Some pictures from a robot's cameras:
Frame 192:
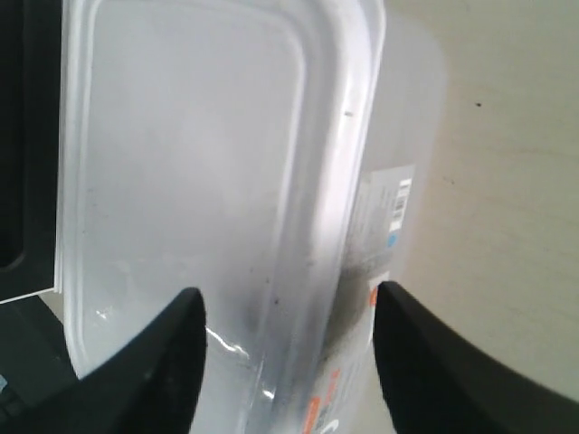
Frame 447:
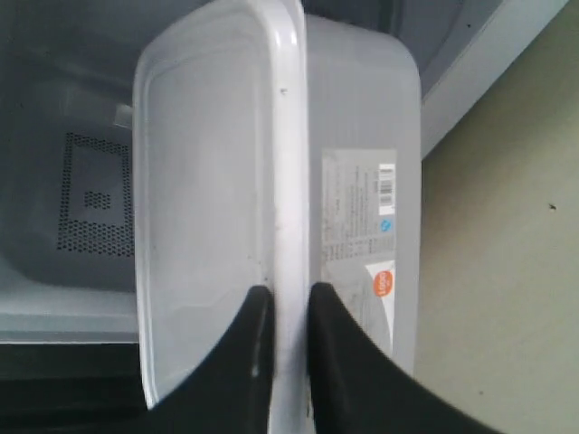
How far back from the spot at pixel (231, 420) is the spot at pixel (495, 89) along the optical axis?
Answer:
Approx. 188 mm
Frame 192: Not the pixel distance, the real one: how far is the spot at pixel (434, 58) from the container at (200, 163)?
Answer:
Approx. 82 mm
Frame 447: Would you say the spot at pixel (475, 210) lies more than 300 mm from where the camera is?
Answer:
No
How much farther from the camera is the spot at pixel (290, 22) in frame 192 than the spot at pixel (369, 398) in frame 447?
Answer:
34 mm
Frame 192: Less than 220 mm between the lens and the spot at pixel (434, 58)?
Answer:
Yes
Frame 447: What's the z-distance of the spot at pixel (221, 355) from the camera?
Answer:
Approx. 80 mm
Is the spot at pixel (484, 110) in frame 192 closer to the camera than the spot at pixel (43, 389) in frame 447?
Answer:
Yes
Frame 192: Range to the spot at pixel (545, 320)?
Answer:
Approx. 130 mm
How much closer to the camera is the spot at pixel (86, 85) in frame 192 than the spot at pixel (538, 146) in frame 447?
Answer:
49 mm
